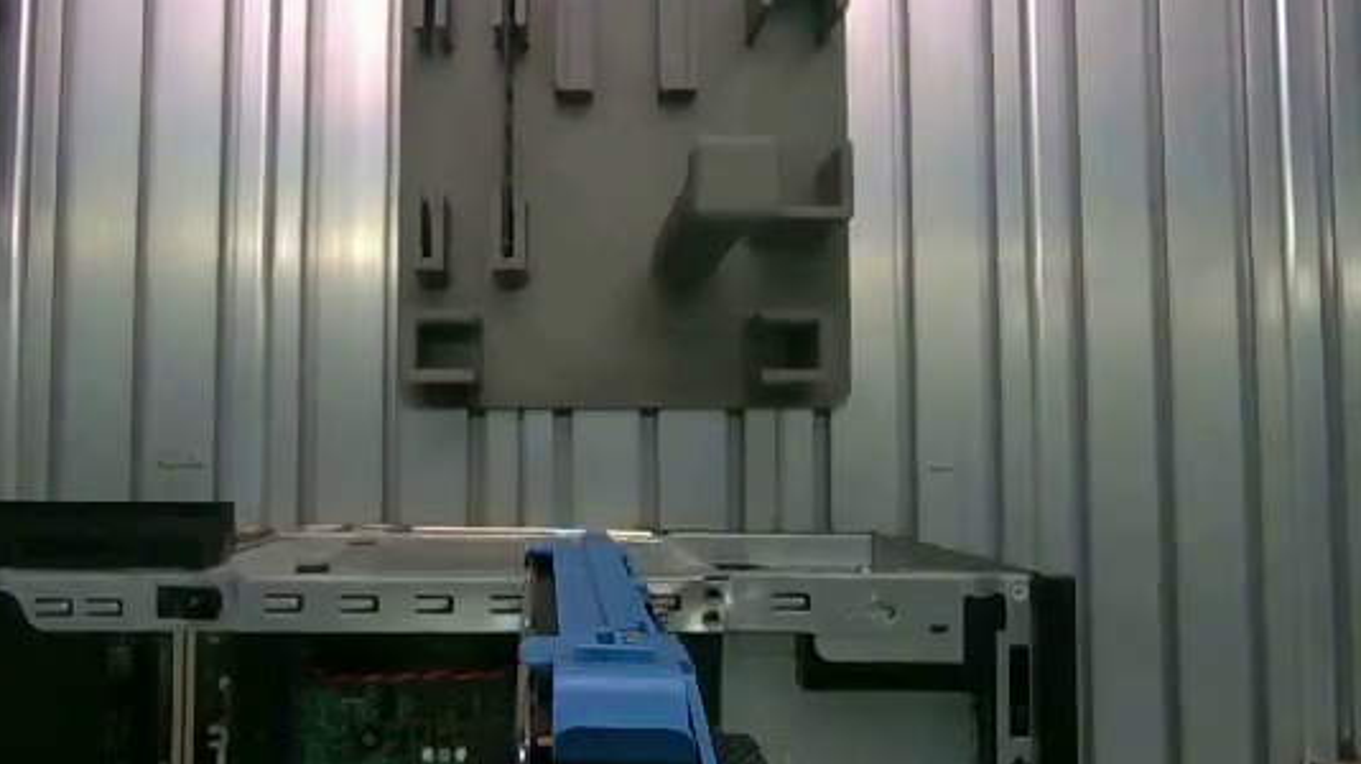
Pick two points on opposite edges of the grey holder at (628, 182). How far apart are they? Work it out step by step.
Real size ≈ 20.1 cm
Opposite edges: (404, 174), (850, 170)
Size in the image = √((850 − 404)² + (174 − 170)²) = 446 px
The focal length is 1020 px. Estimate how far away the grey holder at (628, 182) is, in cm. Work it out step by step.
Distance from the camera = focal length × real size / size in the image = 1020 × 20.1 / 446 = 46.0 cm
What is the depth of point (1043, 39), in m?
0.480
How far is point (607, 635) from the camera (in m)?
0.161
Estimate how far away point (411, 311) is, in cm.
47.0
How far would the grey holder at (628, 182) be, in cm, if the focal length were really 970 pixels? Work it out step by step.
Distance from the camera = focal length × real size / size in the image = 970 × 20.1 / 446 = 43.7 cm
